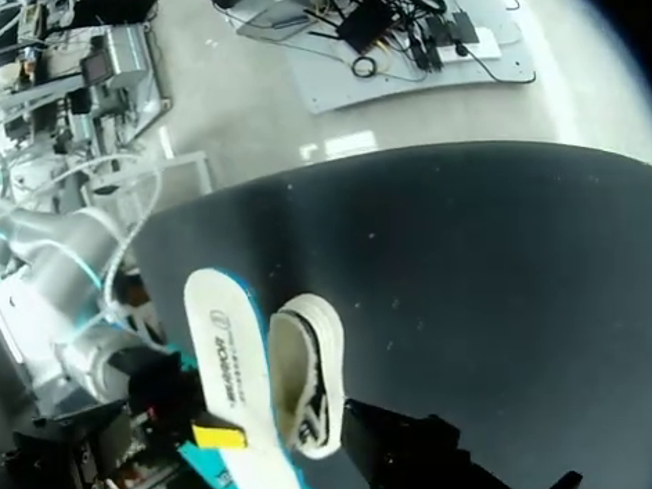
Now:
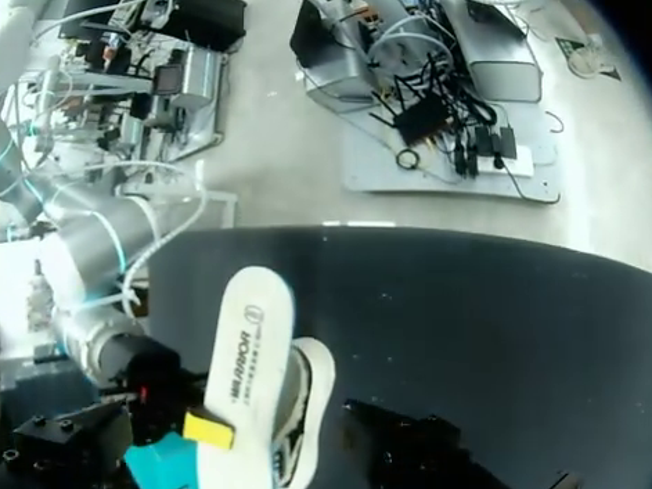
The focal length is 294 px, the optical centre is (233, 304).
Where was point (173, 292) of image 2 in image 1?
[163, 274]
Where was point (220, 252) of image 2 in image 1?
[193, 226]
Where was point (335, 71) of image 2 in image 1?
[258, 1]
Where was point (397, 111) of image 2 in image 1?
[338, 22]
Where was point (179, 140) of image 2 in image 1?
[130, 119]
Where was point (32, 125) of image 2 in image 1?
out of view
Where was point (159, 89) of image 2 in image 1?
[92, 79]
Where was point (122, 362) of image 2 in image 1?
[123, 384]
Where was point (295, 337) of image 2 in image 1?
[291, 295]
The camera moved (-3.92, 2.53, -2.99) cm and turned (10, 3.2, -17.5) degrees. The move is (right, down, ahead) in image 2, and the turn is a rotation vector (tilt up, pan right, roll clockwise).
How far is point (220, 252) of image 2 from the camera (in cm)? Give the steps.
Same point in image 1: (193, 226)
Lens distortion: small
Without the rotation = (193, 226) rotated by (-10, -3.2, 17.5) degrees = (195, 267)
Disparity in x = 195 − 220 = -25 px
Pixels from centre = 195 − 233 = -38 px
Depth = (focal length × move right − pixels from centre × move ahead) ÷ disparity = (294 × (-3.92) − (-38) × (-2.99)) ÷ (-25) = (-1152.48 − 113.62) ÷ (-25) = -1266.1 ÷ (-25) = 50.6 cm
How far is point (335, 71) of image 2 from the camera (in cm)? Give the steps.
Same point in image 1: (258, 1)
Lens distortion: too large to triangulate
Depth by eye ≈ 65.7 cm
